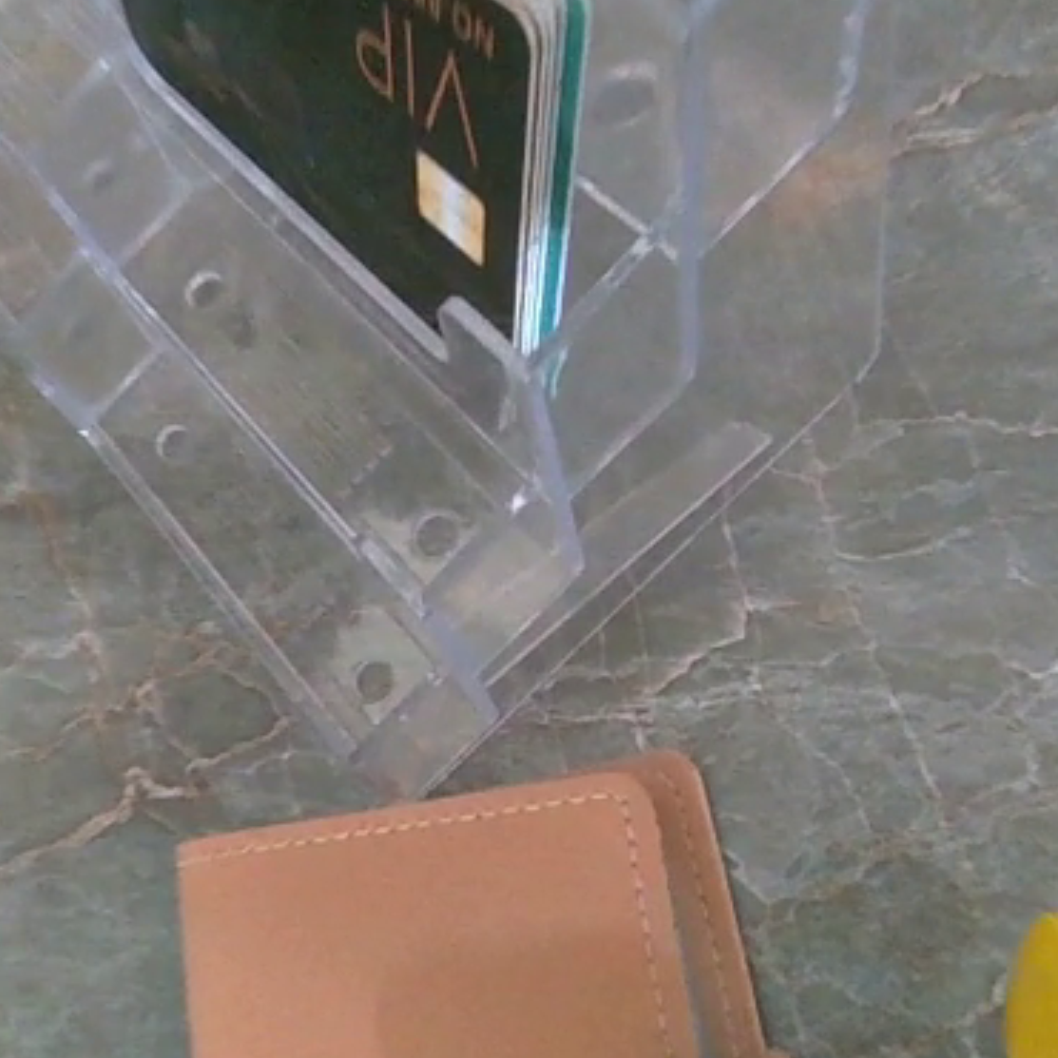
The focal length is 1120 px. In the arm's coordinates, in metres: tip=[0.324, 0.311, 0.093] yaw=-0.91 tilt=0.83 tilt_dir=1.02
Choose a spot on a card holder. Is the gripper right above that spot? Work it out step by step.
Card holder: pixel (483, 1030)
Going straight down, the gripper lands at: (605, 948)
Gap right in the picture ≈ -0.017 m
Gap up in the picture ≈ -0.010 m
Picture right, in the arm's axes = (cos(yaw), sin(yaw)) = (cos(-0.91), sin(-0.91)) = (0.614, -0.790)
Picture up, in the arm's axes = (-sin(yaw), cos(yaw)) = (0.790, 0.614)
Move = gap right * picture right + gap up * picture up = -0.017 * (0.614, -0.790) + (-0.010) * (0.790, 0.614) = (-0.018, 0.007) m
Target = tip + move = (0.324, 0.311) + (-0.018, 0.007) = (0.306, 0.318) m
Length of the move = sqrt((-0.018)^2 + 0.007^2) = 0.019 m
Lined up (within 0.02 m)? 0.019 < 0.02, so yes
